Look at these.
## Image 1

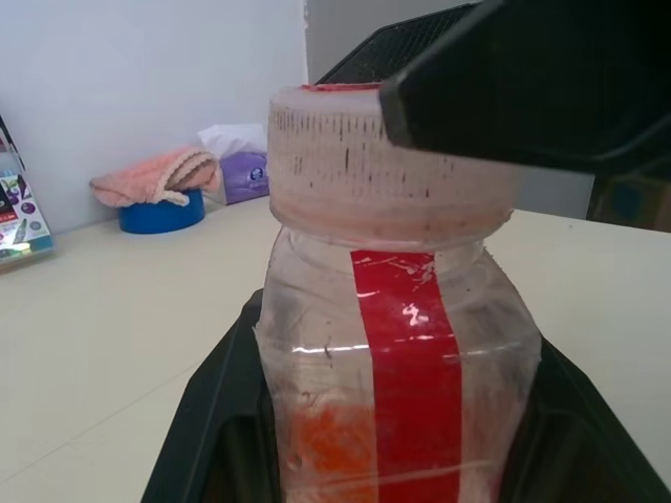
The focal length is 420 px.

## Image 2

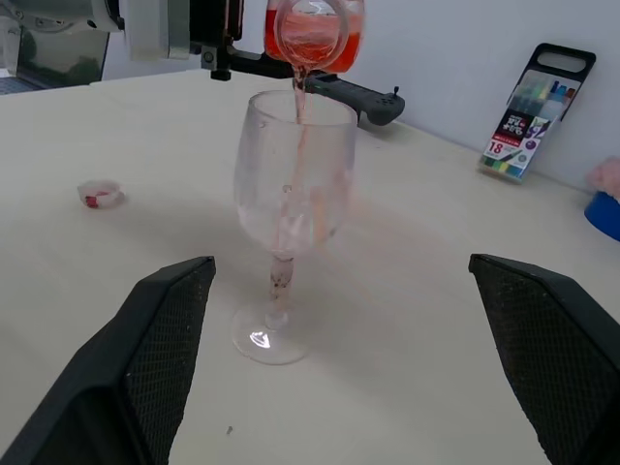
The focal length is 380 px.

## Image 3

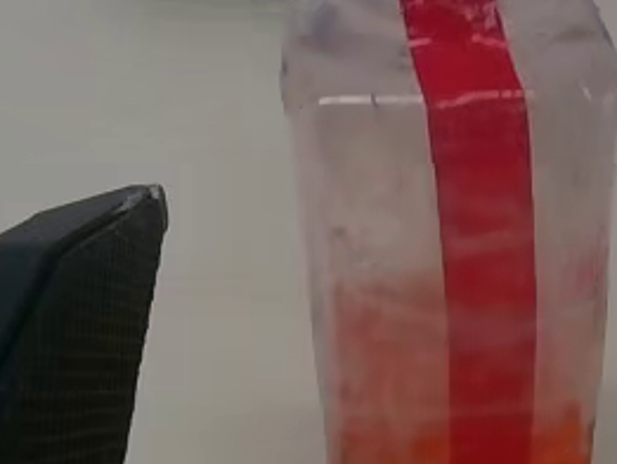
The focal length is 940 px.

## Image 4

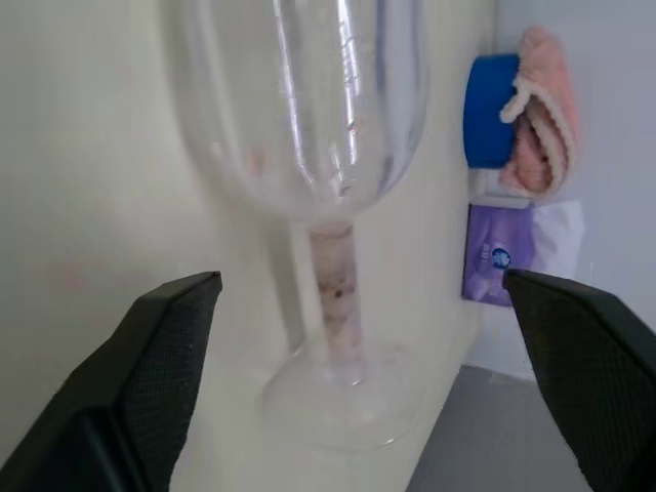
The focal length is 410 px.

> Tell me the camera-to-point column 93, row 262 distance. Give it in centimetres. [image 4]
10.0 centimetres
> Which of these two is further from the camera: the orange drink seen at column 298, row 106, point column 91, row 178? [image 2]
point column 91, row 178
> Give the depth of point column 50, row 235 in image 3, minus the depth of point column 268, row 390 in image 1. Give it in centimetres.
2.0 centimetres
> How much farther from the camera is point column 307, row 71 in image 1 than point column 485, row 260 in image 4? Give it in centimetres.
38.7 centimetres
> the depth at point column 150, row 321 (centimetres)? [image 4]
6.8 centimetres
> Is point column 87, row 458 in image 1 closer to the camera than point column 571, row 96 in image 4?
yes
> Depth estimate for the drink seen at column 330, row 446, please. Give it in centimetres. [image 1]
6.0 centimetres
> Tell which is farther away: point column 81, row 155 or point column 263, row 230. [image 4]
point column 263, row 230
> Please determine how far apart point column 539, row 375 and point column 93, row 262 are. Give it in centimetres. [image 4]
10.8 centimetres
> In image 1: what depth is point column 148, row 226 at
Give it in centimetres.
55.2 centimetres
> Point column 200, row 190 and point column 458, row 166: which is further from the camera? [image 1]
point column 200, row 190
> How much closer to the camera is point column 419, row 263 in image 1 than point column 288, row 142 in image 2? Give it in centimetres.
12.3 centimetres
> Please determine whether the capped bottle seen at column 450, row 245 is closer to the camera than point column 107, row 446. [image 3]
no
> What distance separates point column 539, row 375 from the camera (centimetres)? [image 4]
8.6 centimetres
